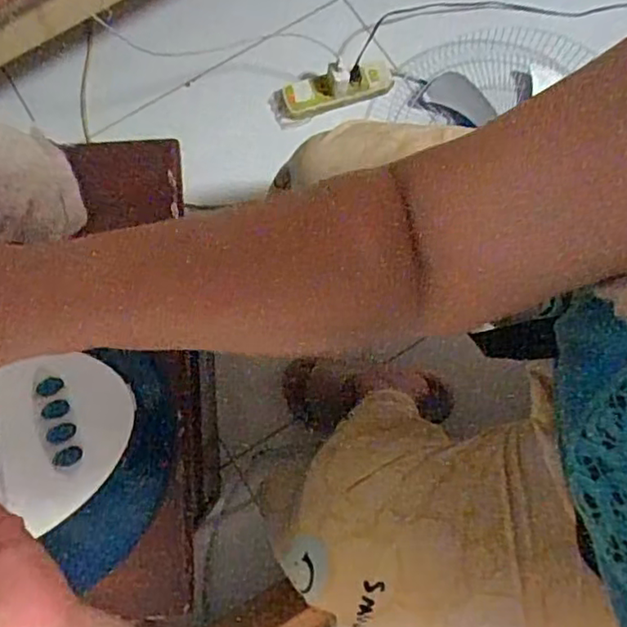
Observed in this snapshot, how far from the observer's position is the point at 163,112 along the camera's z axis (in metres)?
1.045

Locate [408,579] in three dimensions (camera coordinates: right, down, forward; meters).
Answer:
(0.072, 0.205, 0.513)

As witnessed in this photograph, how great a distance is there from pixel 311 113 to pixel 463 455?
65.3 cm

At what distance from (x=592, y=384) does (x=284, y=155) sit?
2.756ft

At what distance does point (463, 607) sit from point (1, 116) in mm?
959

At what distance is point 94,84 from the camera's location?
1011mm

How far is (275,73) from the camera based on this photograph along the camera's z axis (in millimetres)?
1022

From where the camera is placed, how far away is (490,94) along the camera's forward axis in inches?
41.41

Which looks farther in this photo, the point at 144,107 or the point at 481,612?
the point at 144,107

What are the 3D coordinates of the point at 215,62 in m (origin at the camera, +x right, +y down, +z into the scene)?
(-0.161, -0.414, 0.994)

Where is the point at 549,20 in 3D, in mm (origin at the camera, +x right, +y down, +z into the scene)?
(399, -497, 1053)

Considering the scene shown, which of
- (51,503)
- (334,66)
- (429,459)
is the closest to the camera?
(51,503)

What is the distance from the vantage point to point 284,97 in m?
0.987

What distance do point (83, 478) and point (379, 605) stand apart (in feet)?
0.815

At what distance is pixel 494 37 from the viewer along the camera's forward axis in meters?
1.046

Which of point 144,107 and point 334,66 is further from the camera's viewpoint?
point 144,107

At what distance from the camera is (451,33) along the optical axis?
1.041 meters

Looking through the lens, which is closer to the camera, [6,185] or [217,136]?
[6,185]

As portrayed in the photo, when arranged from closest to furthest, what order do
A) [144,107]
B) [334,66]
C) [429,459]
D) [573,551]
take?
[573,551] → [429,459] → [334,66] → [144,107]

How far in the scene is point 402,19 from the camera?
39.87 inches

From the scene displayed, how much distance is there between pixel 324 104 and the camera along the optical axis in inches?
39.58

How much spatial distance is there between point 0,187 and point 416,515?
0.424 metres
